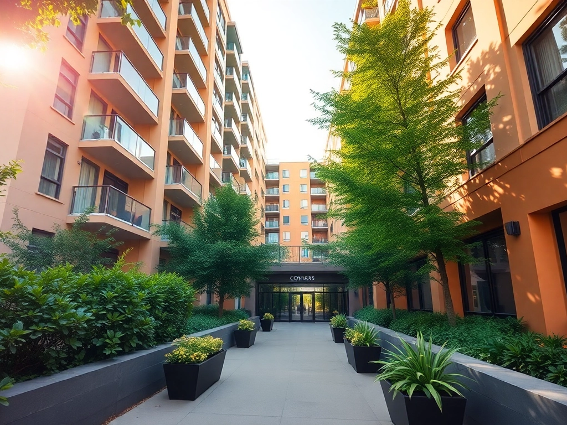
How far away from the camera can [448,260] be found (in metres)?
8.06

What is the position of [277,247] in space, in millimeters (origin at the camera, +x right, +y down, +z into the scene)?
(-313, 1609, 15622)

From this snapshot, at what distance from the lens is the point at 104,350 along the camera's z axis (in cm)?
495

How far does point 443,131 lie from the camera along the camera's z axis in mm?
7729

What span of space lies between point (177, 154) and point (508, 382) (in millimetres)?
17683

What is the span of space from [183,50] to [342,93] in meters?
12.9

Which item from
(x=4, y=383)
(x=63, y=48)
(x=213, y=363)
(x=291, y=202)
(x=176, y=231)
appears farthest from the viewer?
(x=291, y=202)

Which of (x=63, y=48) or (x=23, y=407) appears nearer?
(x=23, y=407)

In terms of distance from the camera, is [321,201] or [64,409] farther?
[321,201]

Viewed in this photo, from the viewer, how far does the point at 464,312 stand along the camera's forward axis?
396 inches

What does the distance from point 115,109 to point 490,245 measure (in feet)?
47.2

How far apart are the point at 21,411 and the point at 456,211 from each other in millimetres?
8979

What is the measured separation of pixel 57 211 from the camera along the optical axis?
1038 cm

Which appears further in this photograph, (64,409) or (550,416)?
(64,409)

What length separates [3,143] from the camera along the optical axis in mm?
8924

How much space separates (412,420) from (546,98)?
6636mm

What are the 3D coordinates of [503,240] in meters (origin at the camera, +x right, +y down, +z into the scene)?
(5.32, 0.68, 8.29)

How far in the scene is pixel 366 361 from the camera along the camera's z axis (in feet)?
26.4

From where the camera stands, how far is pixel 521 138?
6.99m

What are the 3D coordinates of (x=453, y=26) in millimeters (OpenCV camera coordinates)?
(5308, -5842, 10671)

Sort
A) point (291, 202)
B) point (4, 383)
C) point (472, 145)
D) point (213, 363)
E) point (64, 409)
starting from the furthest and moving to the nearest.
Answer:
point (291, 202) > point (472, 145) > point (213, 363) > point (64, 409) > point (4, 383)

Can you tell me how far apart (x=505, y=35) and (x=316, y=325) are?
2036 cm

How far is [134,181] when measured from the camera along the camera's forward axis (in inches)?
584
